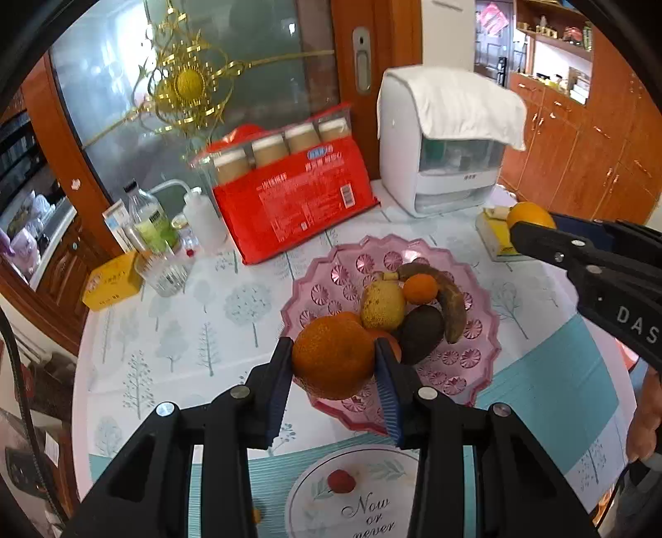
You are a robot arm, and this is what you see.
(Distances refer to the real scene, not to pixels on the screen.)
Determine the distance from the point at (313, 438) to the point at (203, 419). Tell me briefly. Roughly 25.8 cm.
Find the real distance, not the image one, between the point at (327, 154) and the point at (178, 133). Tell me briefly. 33.7 cm
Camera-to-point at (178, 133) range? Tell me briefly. Somewhere near 40.8 cm.
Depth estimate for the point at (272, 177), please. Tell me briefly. Roughly 38.0 cm from the viewpoint.
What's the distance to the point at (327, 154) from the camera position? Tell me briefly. I'd say 40.6 cm.
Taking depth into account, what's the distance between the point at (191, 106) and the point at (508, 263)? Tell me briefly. Around 70.4 cm.
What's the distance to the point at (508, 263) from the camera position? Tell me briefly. I'd say 40.7 cm.
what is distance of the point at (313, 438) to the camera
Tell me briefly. Approximately 27.8 cm.
